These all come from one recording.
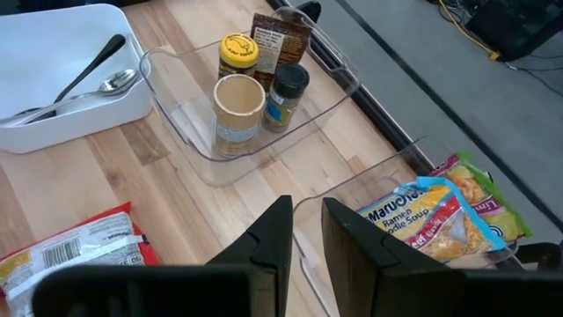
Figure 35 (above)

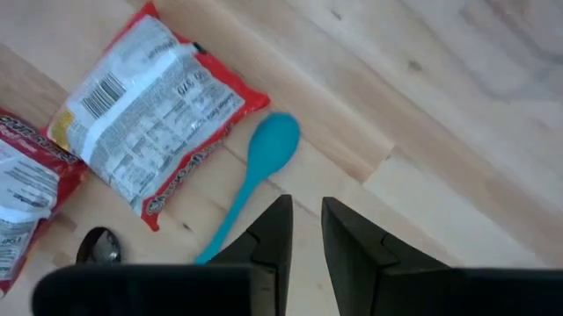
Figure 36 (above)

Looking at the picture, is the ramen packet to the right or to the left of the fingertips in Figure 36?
Left.

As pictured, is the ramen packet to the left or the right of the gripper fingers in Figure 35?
Right.

